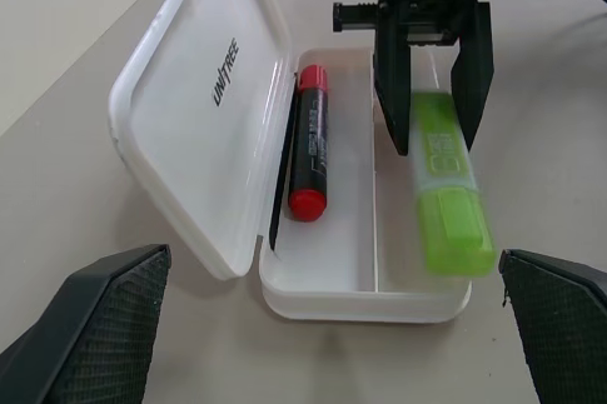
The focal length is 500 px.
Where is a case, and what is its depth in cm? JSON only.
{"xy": [199, 96], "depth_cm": 18.1}
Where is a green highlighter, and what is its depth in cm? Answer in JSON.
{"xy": [456, 234], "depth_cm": 18.5}
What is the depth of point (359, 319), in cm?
18.7
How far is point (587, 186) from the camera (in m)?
0.22
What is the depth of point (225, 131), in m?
0.20
